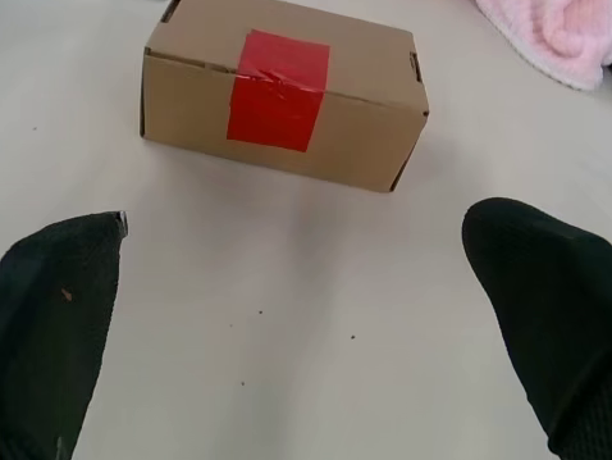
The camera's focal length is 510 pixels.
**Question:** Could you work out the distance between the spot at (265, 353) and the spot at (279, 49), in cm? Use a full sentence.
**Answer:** The spot at (265, 353) and the spot at (279, 49) sit about 16.0 cm from each other.

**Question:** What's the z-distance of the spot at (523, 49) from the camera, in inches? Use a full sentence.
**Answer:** The range from the camera to the spot at (523, 49) is 20.1 in.

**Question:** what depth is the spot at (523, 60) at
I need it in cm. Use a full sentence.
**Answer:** Measured from the camera, the spot at (523, 60) is 50.2 cm away.

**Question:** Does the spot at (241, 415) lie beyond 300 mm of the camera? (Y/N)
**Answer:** N

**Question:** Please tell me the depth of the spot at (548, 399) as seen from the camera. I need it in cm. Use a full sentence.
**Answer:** In camera coordinates, the spot at (548, 399) has a depth of 7.8 cm.

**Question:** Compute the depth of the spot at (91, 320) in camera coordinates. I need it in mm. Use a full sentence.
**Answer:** Looking through the camera, the spot at (91, 320) is about 79 mm away.

